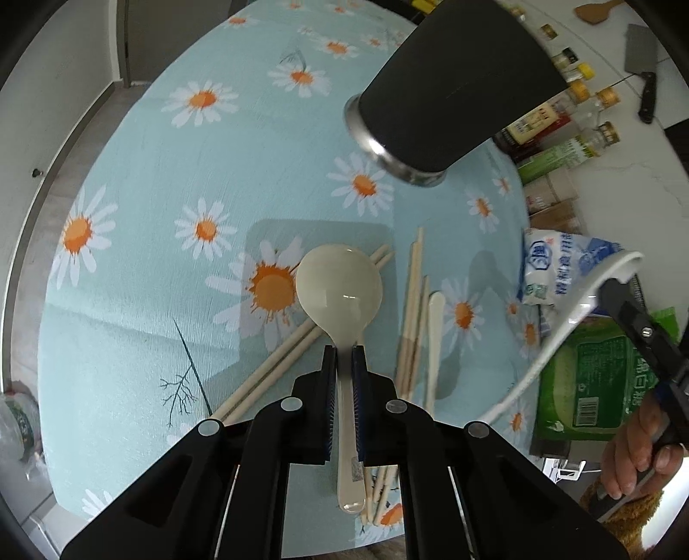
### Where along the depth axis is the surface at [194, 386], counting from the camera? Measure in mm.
116

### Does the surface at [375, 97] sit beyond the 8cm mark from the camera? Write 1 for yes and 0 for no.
1

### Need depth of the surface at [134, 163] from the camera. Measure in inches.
4.6

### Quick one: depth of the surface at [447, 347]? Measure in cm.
19.4

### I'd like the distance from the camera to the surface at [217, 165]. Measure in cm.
14.4

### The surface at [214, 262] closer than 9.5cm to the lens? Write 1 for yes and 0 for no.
0

